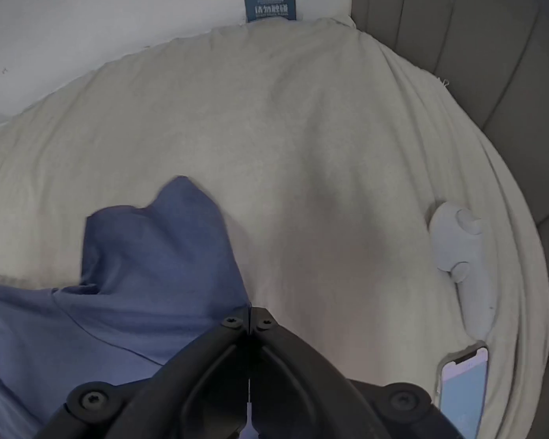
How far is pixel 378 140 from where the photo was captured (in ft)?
0.782

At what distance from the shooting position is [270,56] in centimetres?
35.9

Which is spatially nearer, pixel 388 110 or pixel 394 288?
pixel 394 288

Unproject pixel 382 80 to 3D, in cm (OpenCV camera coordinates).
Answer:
(18.4, -22.5, 29.8)

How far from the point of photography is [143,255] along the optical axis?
0.581 feet

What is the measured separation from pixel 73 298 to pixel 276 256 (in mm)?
204

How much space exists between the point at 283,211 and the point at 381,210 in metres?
0.095

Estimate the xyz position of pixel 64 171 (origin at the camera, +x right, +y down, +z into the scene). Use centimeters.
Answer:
(-34.1, -7.8, 25.0)

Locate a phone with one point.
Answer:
[463,398]

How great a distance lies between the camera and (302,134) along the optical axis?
24.7 centimetres

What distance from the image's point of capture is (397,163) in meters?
0.222

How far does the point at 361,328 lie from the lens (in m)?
0.162

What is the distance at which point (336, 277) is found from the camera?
180 millimetres

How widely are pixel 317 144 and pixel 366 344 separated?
205 mm

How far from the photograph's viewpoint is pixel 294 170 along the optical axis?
225mm

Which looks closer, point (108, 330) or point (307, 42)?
point (108, 330)

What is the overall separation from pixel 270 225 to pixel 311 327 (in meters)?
0.095

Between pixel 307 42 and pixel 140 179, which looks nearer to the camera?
pixel 140 179
